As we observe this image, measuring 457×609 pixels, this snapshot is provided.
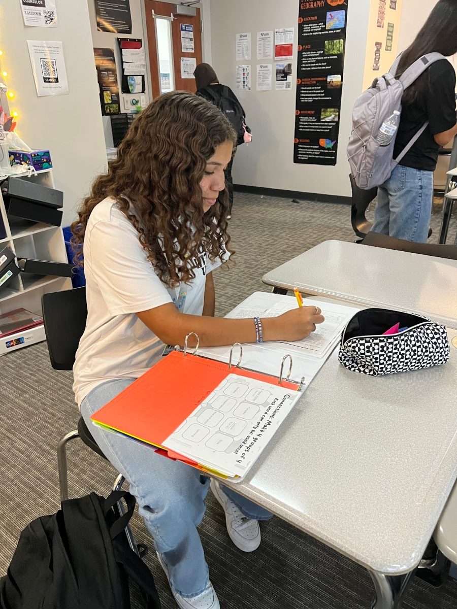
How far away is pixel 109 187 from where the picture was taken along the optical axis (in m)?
1.12

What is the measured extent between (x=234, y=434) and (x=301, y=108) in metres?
4.94

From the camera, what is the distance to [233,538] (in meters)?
1.36

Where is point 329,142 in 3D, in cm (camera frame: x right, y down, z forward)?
(109, -174, 497)

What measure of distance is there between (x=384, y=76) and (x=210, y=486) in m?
1.79

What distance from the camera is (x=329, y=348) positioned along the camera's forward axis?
1.04 metres

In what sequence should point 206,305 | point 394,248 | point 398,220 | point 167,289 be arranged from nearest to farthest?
point 167,289 < point 206,305 < point 394,248 < point 398,220

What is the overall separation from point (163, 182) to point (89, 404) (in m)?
0.54

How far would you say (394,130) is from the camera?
1.96m

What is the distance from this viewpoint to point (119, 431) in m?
0.78

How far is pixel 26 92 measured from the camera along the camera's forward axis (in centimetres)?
259

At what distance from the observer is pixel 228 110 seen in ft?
15.2

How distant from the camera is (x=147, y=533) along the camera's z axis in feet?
4.64

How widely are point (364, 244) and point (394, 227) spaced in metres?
0.47

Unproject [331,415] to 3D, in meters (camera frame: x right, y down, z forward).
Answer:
(0.19, 0.20, 0.84)

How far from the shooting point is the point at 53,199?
2426mm

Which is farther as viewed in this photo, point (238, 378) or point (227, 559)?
point (227, 559)

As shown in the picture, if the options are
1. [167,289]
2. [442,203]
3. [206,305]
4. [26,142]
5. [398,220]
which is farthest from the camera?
[442,203]

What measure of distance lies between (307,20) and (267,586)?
16.6 feet

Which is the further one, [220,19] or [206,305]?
[220,19]

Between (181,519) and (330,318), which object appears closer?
(181,519)

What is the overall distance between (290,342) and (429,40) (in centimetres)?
149

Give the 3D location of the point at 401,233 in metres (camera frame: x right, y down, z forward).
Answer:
(0.81, -0.33, 2.14)
